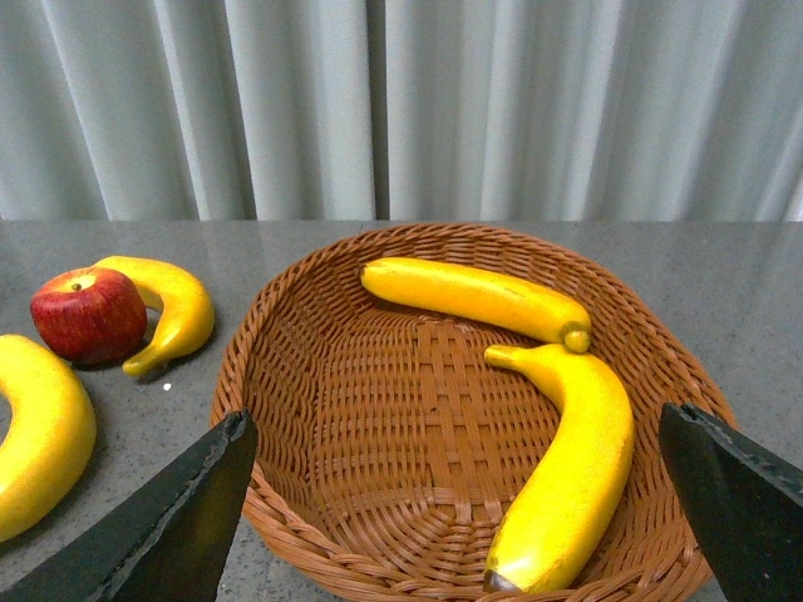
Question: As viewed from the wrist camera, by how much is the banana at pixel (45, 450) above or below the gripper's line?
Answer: That's 0.126 meters down, gripper frame.

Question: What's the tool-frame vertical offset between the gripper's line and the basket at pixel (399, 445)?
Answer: The basket at pixel (399, 445) is 0.147 meters down.

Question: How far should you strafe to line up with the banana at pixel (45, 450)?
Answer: About 0.196 meters left, I think.

